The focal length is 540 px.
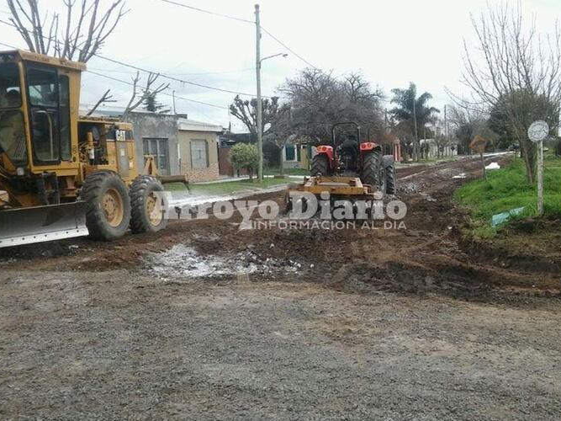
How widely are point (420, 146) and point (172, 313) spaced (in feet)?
253

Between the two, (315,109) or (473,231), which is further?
(315,109)

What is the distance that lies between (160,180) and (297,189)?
3.34 metres

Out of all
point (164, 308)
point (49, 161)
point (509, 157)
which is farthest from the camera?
point (509, 157)

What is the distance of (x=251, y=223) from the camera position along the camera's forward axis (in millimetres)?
12911

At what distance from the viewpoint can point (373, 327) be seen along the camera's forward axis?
16.9ft

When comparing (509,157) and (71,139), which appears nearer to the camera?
(71,139)

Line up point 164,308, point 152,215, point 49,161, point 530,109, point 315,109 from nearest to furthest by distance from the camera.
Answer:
point 164,308 → point 49,161 → point 152,215 → point 530,109 → point 315,109

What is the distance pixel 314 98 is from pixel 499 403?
33.7 meters

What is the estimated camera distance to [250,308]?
588 cm

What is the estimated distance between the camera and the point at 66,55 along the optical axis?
16568mm

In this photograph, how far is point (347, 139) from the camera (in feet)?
49.6

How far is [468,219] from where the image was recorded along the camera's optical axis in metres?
12.9

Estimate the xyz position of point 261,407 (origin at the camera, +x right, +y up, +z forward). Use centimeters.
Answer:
(-13, -130, 358)

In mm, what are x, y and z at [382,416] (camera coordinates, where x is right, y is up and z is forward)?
(649, -1311, 3436)

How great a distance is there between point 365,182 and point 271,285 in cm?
746

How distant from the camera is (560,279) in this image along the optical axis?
7.24 m

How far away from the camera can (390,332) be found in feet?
16.5

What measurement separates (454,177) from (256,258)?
26694 mm

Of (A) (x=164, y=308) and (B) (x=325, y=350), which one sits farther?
(A) (x=164, y=308)

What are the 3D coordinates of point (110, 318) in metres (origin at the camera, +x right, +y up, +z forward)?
(-1.73, -1.10, 5.49)

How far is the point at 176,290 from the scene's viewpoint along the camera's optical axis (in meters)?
6.69

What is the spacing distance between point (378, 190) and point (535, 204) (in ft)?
12.5
